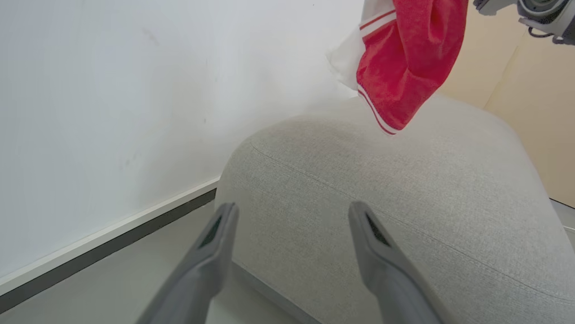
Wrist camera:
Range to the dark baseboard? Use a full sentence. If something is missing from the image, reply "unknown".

The z-distance from the camera to the dark baseboard is 49.1 centimeters.

